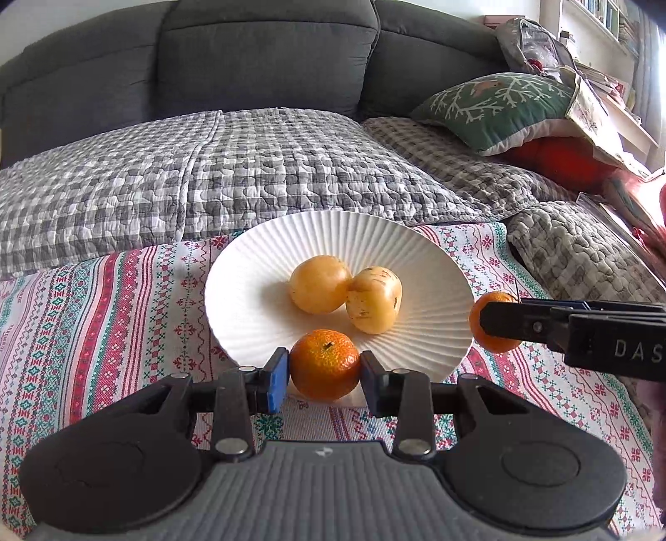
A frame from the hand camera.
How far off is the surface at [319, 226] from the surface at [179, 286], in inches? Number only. 5.9
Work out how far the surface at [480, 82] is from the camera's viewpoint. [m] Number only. 0.478
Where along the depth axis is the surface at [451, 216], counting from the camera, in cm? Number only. 35.5
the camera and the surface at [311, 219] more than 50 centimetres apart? no
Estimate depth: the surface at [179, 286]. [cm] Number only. 27.0
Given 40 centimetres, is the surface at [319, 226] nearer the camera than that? yes
